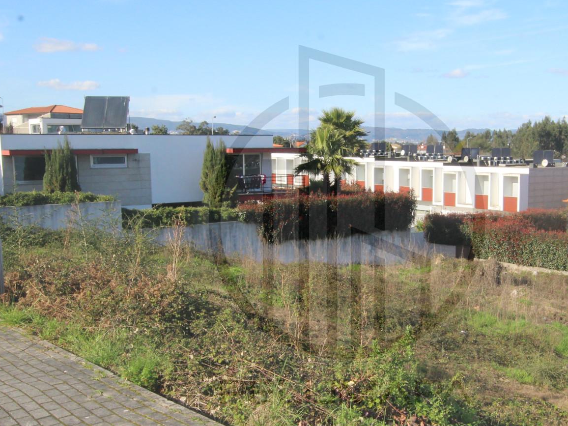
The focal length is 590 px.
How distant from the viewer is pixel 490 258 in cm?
2154

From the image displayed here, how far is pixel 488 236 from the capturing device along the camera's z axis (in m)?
22.9

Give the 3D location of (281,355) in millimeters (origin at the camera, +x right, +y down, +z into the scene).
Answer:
(-18, 1417, 5893)

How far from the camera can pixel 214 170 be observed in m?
22.1

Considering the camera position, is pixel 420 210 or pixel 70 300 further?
pixel 420 210

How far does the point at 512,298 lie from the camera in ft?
51.3

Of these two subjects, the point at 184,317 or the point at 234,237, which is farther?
the point at 234,237

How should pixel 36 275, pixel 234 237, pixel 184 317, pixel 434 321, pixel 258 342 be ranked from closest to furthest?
pixel 258 342
pixel 184 317
pixel 36 275
pixel 434 321
pixel 234 237

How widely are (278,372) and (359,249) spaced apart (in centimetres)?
1559

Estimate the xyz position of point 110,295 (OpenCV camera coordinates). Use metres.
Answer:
(-2.22, 1.07, 7.91)

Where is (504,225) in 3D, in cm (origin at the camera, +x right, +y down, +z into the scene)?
(878, 48, 2284)

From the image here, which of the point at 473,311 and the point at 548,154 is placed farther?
the point at 548,154

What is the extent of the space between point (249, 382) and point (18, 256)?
21.1 feet

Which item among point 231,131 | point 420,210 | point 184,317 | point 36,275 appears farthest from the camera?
point 420,210

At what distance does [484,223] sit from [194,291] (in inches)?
691

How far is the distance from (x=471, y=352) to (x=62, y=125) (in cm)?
2604

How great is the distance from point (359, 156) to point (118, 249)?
19.3m

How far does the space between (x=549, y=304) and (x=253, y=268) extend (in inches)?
316

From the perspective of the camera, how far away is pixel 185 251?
12.6 m

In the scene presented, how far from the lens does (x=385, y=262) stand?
19.7m

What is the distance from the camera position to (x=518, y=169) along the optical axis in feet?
101

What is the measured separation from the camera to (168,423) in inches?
194

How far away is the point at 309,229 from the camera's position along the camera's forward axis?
19718mm
